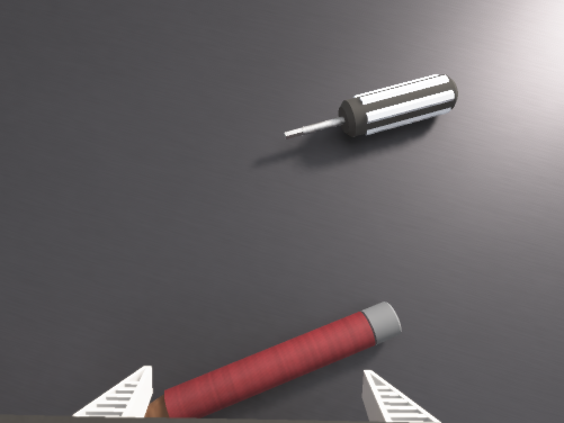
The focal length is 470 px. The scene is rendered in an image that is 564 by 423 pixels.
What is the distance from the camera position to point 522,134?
0.285 m

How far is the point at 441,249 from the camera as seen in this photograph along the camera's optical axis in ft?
0.858

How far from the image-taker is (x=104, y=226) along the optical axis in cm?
25.4

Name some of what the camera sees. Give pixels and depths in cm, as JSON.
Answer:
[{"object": "marker", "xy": [277, 365], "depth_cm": 22.2}, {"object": "screwdriver", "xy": [390, 107], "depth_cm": 26.1}]

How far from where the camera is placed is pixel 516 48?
303 millimetres

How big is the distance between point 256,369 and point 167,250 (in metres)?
0.079

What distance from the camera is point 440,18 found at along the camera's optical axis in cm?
30.7

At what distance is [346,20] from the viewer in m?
0.303

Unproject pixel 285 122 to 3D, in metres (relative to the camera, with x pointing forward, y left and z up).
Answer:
(0.279, -0.002, 0.053)

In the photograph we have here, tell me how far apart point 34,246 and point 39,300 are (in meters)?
0.030

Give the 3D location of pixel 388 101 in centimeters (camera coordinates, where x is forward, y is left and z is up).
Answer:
(26.2, -5.9, 6.1)

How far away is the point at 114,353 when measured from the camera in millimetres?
236

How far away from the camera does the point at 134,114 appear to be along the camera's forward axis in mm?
275
